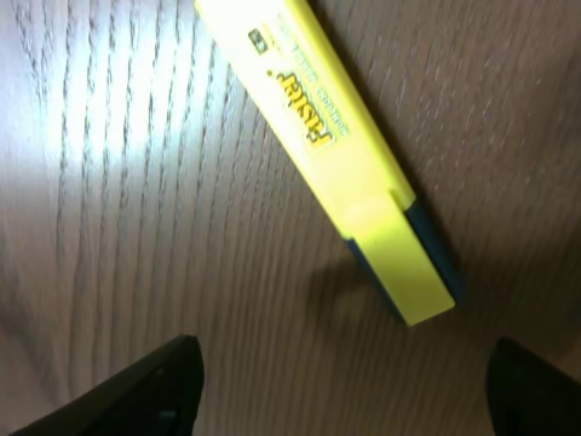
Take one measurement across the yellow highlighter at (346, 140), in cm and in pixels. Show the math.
Physical size ~ 2.4 cm
Opposite edges: (298, 168), (375, 124)
Size in the image = sqrt((375 - 298)**2 + (168 - 124)**2) = 89 px
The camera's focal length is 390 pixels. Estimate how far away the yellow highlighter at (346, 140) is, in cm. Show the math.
Distance = focal length * physical size / size in the image = 390 * 2.4 / 89 = 10.5 cm
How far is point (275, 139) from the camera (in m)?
0.120
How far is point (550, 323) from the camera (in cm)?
13.1
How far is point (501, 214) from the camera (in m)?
0.121
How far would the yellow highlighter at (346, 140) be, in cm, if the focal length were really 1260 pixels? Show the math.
Distance = focal length * physical size / size in the image = 1260 * 2.4 / 89 = 34.0 cm
